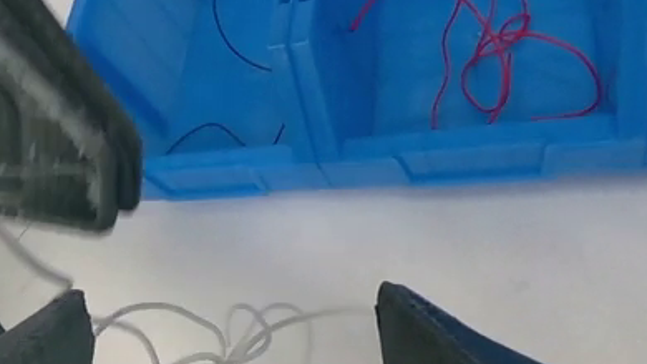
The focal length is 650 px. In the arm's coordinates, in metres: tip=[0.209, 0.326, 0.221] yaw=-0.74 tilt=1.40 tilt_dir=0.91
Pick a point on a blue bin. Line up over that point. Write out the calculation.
Blue bin: pixel (637, 148)
Spot straight below the gripper: (234, 301)
Offset right in the picture ≈ 0.123 m
Offset up in the picture ≈ 0.111 m
Picture right, in the arm's axes = (cos(yaw), sin(yaw)) = (cos(-0.74), sin(-0.74)) = (0.738, -0.674)
Picture up, in the arm's axes = (-sin(yaw), cos(yaw)) = (0.674, 0.738)
Move = offset right × picture right + offset up × picture up = 0.123 × (0.738, -0.674) + 0.111 × (0.674, 0.738) = (0.166, -0.001) m
New position = tip + move = (0.209, 0.326) + (0.166, -0.001) = (0.375, 0.325) m
Distance to move = √(0.166² + (-0.001)²) = 0.166 m
Lined up to begin with (within 0.02 m)? 0.166 ≥ 0.02, so no
